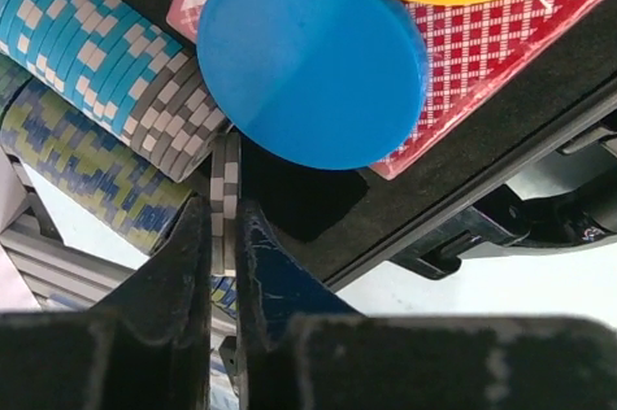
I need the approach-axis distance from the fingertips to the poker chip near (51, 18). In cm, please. 3.7 cm
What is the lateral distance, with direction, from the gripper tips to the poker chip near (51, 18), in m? left by 0.046 m
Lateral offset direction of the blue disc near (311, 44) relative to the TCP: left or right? right
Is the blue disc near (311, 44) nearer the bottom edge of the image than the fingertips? no
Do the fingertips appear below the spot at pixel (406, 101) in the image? yes
